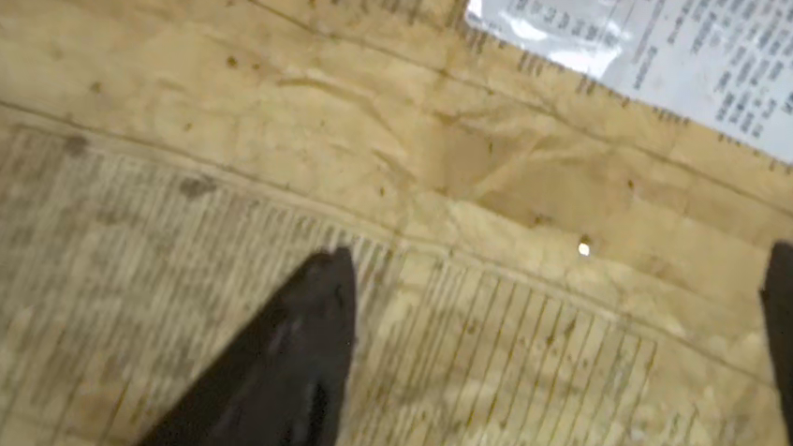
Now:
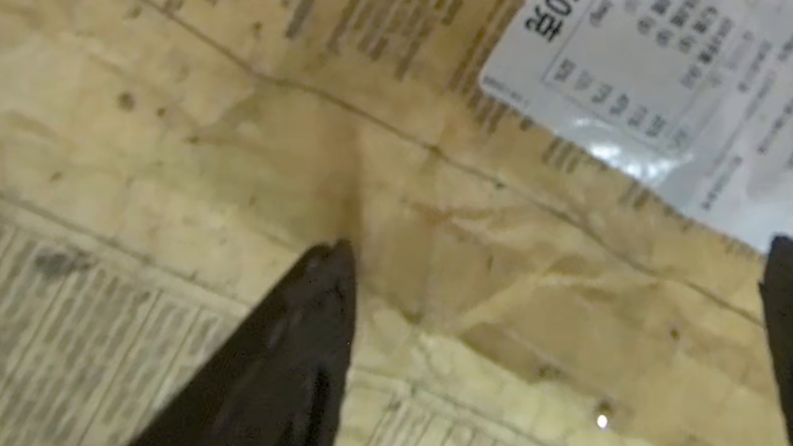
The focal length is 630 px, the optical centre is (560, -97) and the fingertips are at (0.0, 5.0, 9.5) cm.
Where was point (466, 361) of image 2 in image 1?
[484, 223]
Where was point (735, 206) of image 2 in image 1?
[658, 84]
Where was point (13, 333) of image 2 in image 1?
[171, 239]
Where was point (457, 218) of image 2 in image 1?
[464, 119]
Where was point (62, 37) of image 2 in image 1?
[185, 25]
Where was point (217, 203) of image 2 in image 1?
[298, 130]
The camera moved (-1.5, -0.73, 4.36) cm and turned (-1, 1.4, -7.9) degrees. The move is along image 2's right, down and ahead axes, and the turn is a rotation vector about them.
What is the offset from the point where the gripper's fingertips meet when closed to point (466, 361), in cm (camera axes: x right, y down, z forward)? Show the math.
In image 1: (484, 223)
Lens distortion: small
With the camera's turn undone = (484, 223) rotated by (1, -1.4, 7.9) degrees = (427, 196)
Parallax in y = 196 - 361 = -165 px
Pixels from centre = 196 - (-97) = 293 px
Depth = (focal length * move down - pixels from centre * move ahead) / parallax = (630 * (-0.73) - 293 * 4.36) / (-165) = (-459.9 - 1277.48) / (-165) = -1737.38 / (-165) = 10.5 cm
Right of the camera: about -1.6 cm
Down from the camera: about 7.1 cm
Offset = (right, down, depth) - fingertips = (-1.6, 7.1, 10.5) - (0.0, 5.0, 9.5) = (-1.6, 2.1, 1.0) cm
Between the fingers? no
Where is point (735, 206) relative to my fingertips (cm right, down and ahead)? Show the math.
In image 1: (658, 84)
Lens distortion: small
With the camera's turn undone = (658, 84) rotated by (1, -1.4, 7.9) degrees = (617, 82)
Parallax in y = 82 - 206 = -124 px
Pixels from centre = 82 - (-97) = 179 px
Depth = (focal length * move down - pixels from centre * move ahead) / parallax = (630 * (-0.73) - 179 * 4.36) / (-124) = (-459.9 - 780.44) / (-124) = -1240.34 / (-124) = 10.0 cm
Right of the camera: about 2.8 cm
Down from the camera: about 4.5 cm
Offset = (right, down, depth) - fingertips = (2.8, 4.5, 10.0) - (0.0, 5.0, 9.5) = (2.8, -0.5, 0.5) cm
Between the fingers? maybe
